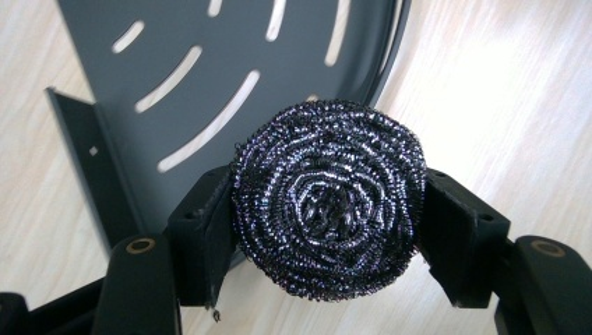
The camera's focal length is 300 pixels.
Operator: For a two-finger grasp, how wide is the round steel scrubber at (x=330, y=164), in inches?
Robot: Somewhere near 2.1 in.
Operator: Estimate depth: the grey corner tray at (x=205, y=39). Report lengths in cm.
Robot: Maybe 19.3 cm.
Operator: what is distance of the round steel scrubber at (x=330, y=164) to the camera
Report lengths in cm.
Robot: Around 8.2 cm.
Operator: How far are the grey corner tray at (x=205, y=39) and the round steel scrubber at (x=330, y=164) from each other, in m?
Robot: Estimated: 0.153 m.
